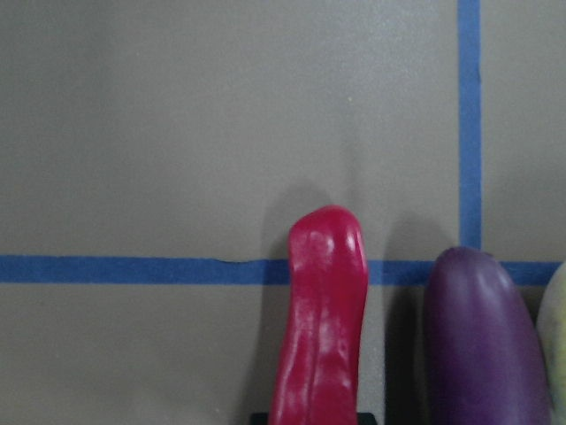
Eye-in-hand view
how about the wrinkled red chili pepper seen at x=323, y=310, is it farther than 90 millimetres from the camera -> yes
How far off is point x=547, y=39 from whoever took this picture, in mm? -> 175
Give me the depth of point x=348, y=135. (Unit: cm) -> 16.4
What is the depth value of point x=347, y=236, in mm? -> 142
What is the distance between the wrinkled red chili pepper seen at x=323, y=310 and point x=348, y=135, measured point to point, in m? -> 0.070
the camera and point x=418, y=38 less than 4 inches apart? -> no
